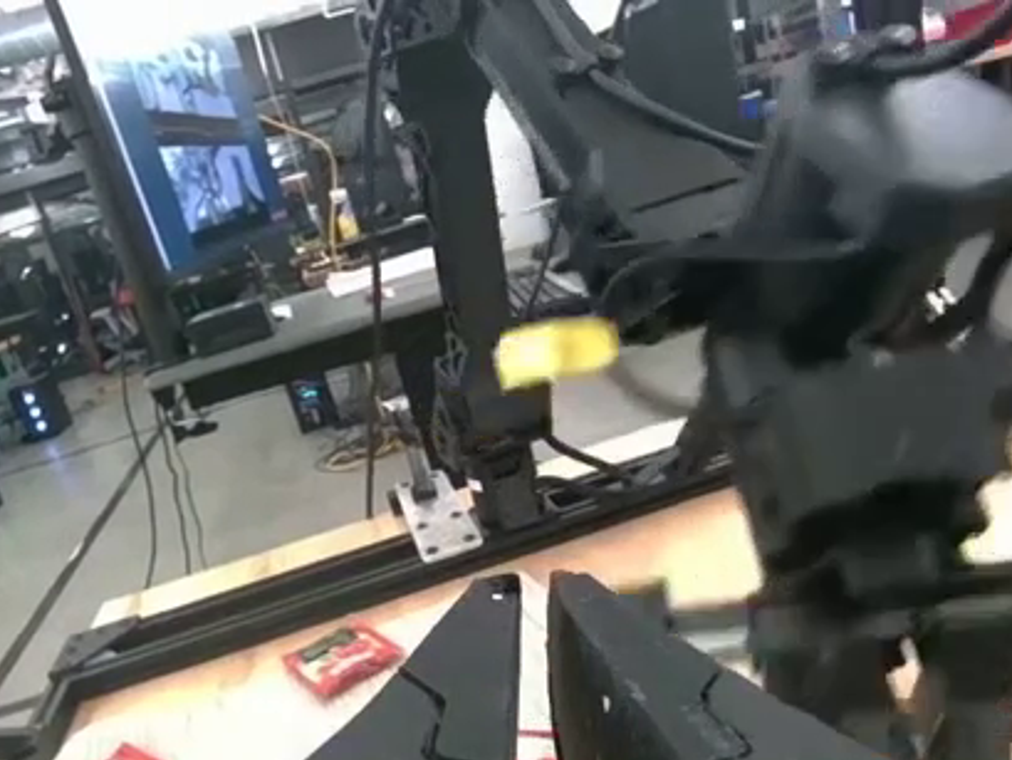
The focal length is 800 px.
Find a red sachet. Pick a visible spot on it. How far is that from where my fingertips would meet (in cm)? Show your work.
Where the fingertips would meet: pixel (521, 594), depth ≈ 11.0 cm
Red sachet: pixel (350, 654), depth ≈ 54.8 cm
Ahead = object depth − fingertip depth = 54.8 − 11.0 = 43.8 cm
Right of the fingertips ≈ -7.7 cm
Down from the fingertips ≈ 11.8 cm
Straight-line distance = √(ahead² + right² + down²) = √(43.8² + (-7.7)² + 11.8²) = 46.0 cm
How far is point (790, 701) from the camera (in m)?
0.22
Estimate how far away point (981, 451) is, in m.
0.19
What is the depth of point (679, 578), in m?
0.54
